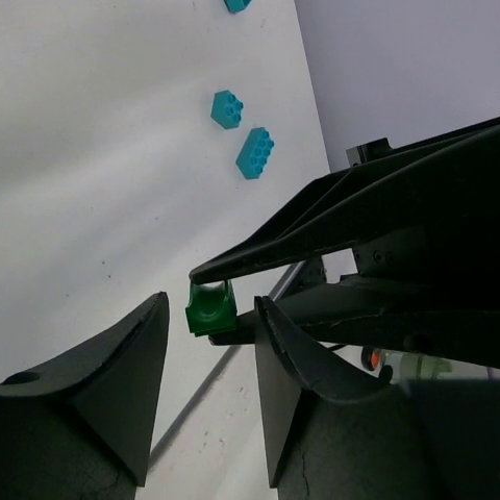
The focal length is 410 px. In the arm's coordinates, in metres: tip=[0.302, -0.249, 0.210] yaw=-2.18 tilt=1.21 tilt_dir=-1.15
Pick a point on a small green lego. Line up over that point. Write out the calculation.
Small green lego: at (211, 306)
Going straight down, the gripper lands at: (209, 300)
Error right in the image ≈ 0.001 m
Error up in the image ≈ -0.002 m
Image right, in the arm's axes = (cos(yaw), sin(yaw)) = (cos(-2.18), sin(-2.18)) = (-0.572, -0.820)
Image up, in the arm's axes = (-sin(yaw), cos(yaw)) = (0.820, -0.572)
Move = error right * image right + error up * image up = 0.001 * (-0.572, -0.820) + (-0.002) * (0.820, -0.572) = (-0.002, 0.000) m
New position = tip + move = (0.302, -0.249) + (-0.002, 0.000) = (0.300, -0.249) m
Length of the move = sqrt((-0.002)^2 + 0.000^2) = 0.002 m
Lined up before moving (within 0.02 m)? 0.002 < 0.02, so yes
